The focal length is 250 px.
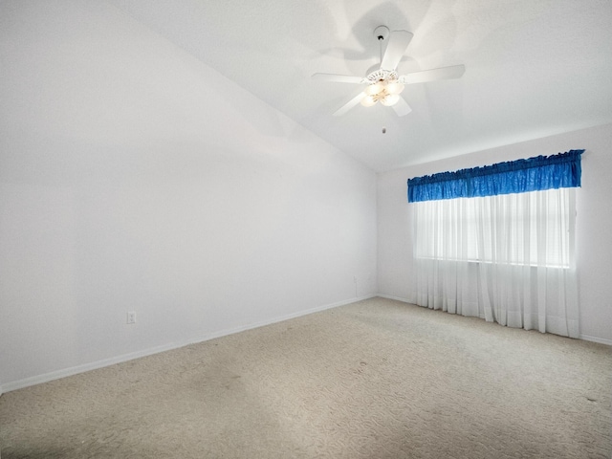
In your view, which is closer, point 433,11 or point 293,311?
point 433,11

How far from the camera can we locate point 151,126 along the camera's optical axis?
100 inches

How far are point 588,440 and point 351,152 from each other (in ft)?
12.6

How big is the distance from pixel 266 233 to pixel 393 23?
8.08 feet

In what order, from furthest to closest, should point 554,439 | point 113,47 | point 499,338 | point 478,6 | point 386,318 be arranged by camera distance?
1. point 386,318
2. point 499,338
3. point 113,47
4. point 478,6
5. point 554,439

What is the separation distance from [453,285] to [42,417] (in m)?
4.42

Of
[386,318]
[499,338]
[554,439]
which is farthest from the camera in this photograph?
[386,318]

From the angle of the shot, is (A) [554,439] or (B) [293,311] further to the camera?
(B) [293,311]

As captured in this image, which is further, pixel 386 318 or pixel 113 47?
pixel 386 318

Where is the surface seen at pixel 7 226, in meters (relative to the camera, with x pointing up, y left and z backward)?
(0.03, 2.27, -1.93)

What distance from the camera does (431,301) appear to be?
155 inches

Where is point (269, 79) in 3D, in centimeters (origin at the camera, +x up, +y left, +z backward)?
(172, 42, -292)

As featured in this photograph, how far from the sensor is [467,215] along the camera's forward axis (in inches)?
143

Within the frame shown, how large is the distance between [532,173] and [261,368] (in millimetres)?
3735

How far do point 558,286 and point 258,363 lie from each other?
11.3ft

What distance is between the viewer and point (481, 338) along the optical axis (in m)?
2.84

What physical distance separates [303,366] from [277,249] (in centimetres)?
155

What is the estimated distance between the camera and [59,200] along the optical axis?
212 cm

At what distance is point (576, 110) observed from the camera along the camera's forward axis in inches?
99.2

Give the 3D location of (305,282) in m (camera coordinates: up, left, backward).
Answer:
(-0.78, 0.01, -3.71)

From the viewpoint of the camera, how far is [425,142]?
3.52m

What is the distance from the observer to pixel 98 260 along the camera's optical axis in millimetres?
2266

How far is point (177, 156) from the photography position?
2.69 m
